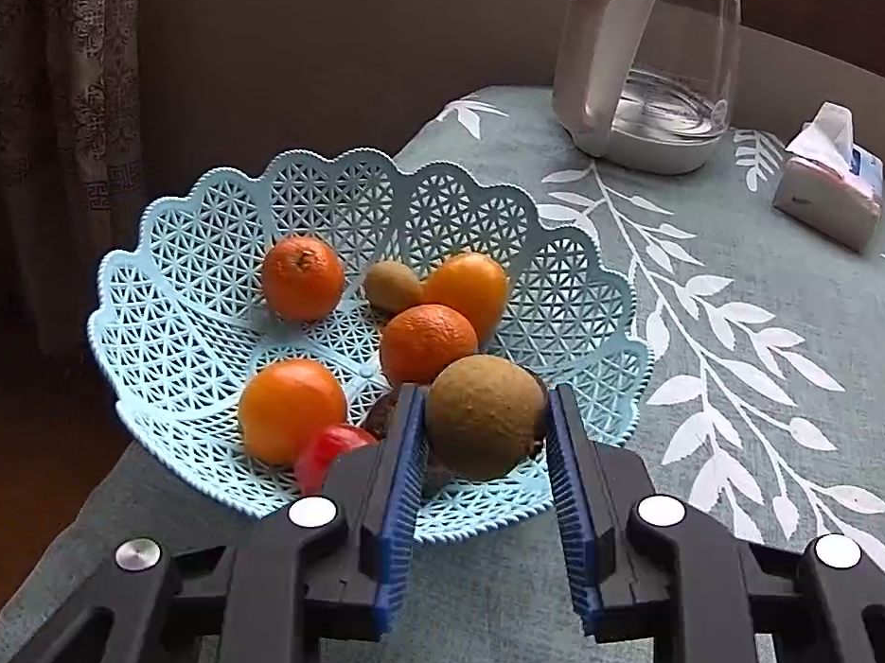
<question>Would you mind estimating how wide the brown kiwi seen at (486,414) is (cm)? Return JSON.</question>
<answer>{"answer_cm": 2.3}</answer>
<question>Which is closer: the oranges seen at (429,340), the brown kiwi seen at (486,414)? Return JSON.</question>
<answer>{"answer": "brown kiwi"}</answer>
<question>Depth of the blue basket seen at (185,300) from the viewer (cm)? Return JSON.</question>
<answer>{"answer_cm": 23.1}</answer>
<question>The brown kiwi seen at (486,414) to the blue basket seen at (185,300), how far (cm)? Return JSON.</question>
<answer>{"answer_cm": 18.0}</answer>
